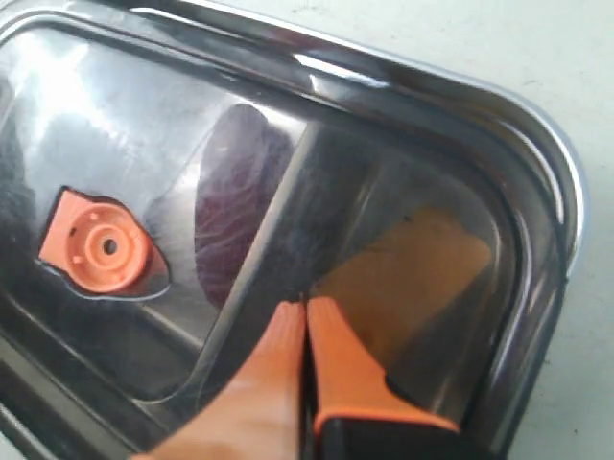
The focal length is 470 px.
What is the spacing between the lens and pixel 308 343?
0.322 ft

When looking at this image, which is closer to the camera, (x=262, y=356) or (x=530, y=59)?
(x=262, y=356)

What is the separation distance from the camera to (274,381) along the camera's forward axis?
0.264ft

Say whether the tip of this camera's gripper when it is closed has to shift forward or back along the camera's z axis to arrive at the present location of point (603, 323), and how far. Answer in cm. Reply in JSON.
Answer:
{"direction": "forward", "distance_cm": 4.9}

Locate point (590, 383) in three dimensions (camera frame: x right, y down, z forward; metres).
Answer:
(0.100, 0.061, 0.167)

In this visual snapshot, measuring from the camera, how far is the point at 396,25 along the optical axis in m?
0.213

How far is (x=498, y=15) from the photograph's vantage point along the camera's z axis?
7.78 inches

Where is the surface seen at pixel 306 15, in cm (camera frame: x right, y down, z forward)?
(0.1, -9.5, 23.1)

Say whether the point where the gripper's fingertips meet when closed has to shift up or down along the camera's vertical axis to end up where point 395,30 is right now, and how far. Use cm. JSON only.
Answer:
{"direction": "up", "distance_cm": 11.5}

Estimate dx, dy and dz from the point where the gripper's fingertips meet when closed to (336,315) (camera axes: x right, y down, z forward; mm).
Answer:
(5, -10, -14)

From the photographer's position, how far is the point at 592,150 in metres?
0.178

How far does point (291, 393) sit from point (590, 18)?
0.188 metres

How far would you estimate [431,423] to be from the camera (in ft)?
0.220

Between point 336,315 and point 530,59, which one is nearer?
point 336,315

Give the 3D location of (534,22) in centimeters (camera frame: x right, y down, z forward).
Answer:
(9.2, -7.6, 19.2)

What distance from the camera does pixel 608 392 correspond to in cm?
16.5

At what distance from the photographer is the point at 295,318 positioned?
0.105 m

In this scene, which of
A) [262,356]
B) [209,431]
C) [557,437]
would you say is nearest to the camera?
[209,431]

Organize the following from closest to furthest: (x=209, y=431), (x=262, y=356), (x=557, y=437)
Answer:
(x=209, y=431), (x=262, y=356), (x=557, y=437)

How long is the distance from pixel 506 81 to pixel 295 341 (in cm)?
15.1

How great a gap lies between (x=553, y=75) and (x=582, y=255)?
71mm

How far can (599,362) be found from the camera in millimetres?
168

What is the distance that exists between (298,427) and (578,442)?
14.5cm

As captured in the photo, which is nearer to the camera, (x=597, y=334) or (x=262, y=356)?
(x=262, y=356)

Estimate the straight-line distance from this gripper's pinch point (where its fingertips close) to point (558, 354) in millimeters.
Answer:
105

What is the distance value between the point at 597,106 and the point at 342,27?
113mm
